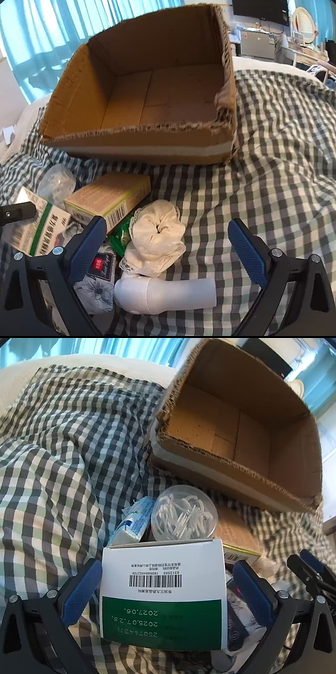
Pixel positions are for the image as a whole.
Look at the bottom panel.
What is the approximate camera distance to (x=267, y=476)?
301mm

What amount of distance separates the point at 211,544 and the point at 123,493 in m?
0.14

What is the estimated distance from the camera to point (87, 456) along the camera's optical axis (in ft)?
0.60

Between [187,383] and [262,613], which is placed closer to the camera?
[262,613]

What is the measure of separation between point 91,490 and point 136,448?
0.359 feet

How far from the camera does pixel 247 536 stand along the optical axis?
0.637 ft

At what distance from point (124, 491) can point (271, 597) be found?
19.7 centimetres

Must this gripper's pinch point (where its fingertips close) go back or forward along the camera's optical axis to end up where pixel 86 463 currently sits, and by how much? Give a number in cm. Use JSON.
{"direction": "forward", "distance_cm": 5.3}

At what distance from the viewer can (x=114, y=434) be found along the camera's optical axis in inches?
8.33

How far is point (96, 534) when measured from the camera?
161 millimetres

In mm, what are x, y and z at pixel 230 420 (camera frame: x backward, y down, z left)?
(-284, -182, -130)

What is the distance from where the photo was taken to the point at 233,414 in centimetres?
28.6

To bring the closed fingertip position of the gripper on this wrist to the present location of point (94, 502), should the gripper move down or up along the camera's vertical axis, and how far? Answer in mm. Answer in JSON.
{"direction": "up", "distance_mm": 47}

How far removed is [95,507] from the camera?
0.551 feet

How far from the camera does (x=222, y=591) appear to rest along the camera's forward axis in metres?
0.09

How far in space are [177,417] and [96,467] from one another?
0.17 metres

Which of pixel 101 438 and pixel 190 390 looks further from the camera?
pixel 190 390

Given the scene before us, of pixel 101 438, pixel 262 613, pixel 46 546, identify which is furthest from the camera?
pixel 101 438

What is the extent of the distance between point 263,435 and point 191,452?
0.950 feet

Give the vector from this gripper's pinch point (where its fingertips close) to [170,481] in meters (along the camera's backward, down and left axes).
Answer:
(-0.112, -0.079, -0.004)

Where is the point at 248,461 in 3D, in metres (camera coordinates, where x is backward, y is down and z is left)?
(-0.289, -0.092, -0.165)

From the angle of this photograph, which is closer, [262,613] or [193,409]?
[262,613]

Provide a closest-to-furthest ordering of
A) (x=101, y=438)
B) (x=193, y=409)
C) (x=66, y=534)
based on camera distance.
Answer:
(x=66, y=534), (x=101, y=438), (x=193, y=409)

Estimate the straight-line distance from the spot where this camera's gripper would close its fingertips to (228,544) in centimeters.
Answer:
7.2

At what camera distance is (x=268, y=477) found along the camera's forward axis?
0.990 ft

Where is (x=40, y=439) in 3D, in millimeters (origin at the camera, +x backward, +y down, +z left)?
(-160, -100, 184)

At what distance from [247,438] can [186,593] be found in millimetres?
326
